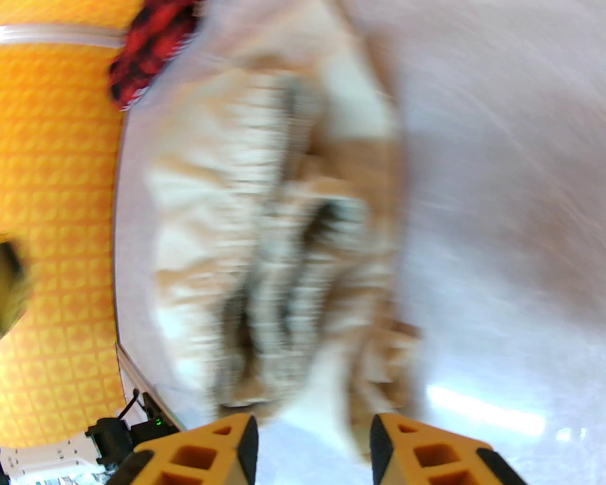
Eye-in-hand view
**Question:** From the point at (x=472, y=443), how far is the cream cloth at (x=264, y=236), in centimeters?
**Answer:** 11.8cm

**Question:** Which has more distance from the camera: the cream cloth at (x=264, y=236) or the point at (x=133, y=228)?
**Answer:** The point at (x=133, y=228)

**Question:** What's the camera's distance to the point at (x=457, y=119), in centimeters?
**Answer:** 13.5cm

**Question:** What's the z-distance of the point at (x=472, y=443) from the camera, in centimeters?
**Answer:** 6.1cm

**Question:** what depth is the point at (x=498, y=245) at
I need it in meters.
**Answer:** 0.127m

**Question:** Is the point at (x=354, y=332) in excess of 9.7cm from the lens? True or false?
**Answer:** True

